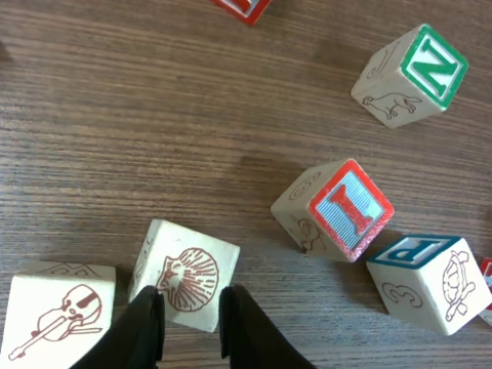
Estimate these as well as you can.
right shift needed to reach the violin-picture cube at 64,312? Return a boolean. false
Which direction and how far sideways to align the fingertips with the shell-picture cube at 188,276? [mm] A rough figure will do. left by 2
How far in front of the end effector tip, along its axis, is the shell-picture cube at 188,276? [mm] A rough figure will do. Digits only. 15
